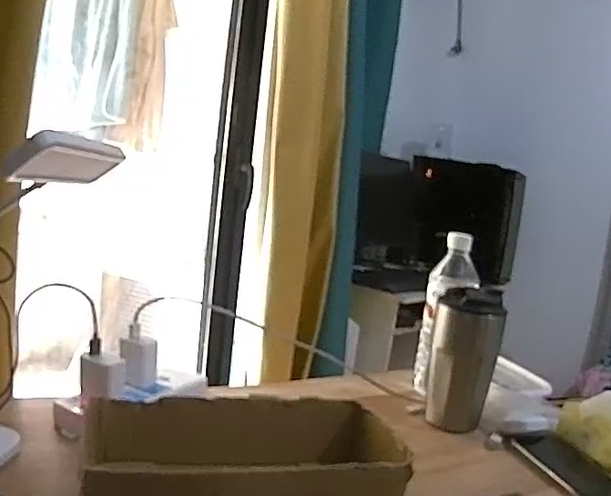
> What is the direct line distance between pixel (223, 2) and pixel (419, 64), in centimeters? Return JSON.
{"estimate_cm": 118.8}
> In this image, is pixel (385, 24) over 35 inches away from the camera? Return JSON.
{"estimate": true}
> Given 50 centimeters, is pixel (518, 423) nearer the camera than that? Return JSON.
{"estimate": false}
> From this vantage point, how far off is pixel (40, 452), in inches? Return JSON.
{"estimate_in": 18.2}
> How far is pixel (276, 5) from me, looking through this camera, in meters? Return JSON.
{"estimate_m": 1.372}
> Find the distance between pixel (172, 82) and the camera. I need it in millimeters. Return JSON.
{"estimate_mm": 1795}
